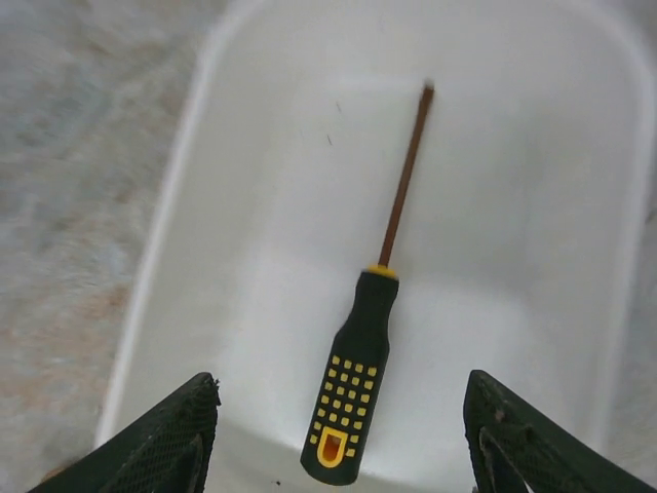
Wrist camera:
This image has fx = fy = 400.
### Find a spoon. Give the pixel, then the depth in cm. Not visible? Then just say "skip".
skip

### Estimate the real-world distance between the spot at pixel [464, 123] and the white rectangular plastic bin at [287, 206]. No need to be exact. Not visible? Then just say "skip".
10 centimeters

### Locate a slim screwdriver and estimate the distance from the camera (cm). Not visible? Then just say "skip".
[380, 279], 18 centimeters

